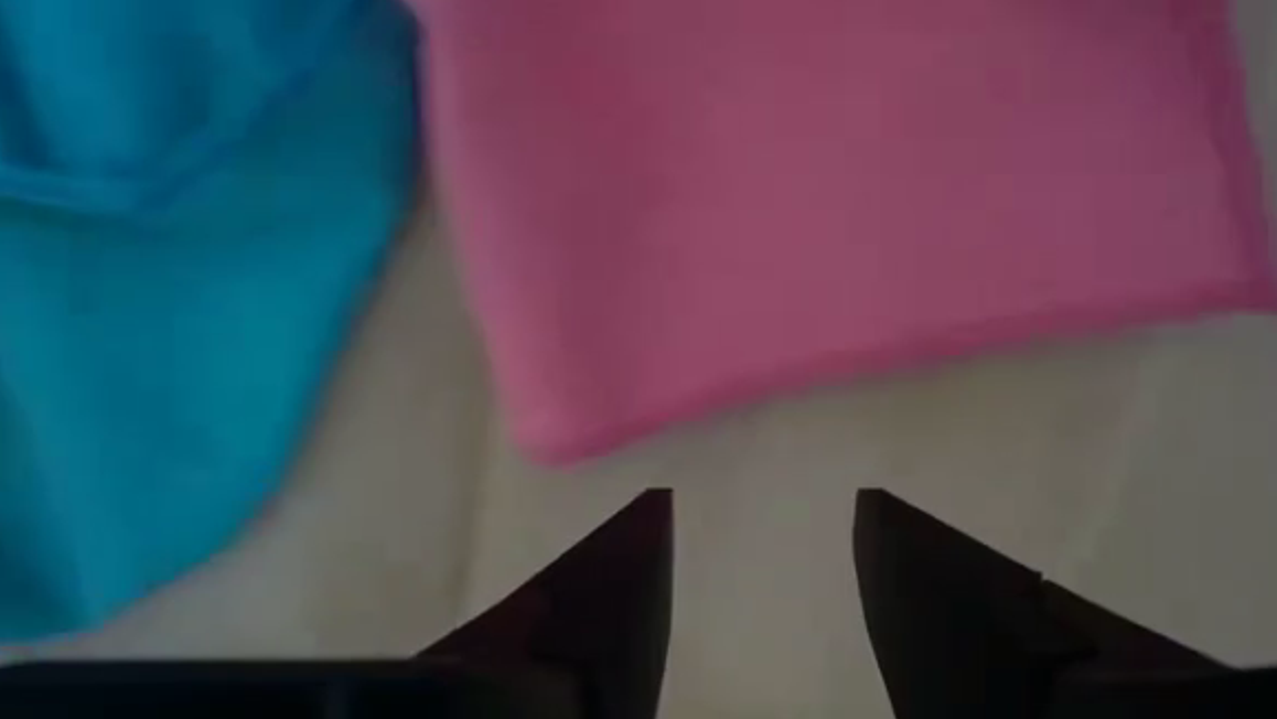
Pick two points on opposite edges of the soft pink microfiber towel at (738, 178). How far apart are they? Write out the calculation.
Actual size ≈ 15.4 cm
Opposite edges: (458, 236), (1240, 76)
Size in pixels = √((1240 − 458)² + (236 − 76)²) = 798 px
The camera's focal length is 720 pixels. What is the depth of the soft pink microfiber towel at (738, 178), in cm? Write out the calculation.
Depth = focal length × actual size ÷ size in pixels = 720 × 15.4 ÷ 798 = 13.9 cm
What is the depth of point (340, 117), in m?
0.142
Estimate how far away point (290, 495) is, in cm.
18.2
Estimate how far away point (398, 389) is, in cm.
17.0
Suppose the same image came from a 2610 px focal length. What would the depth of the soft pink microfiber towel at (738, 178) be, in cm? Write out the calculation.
Depth = focal length × actual size ÷ size in pixels = 2610 × 15.4 ÷ 798 = 50.4 cm
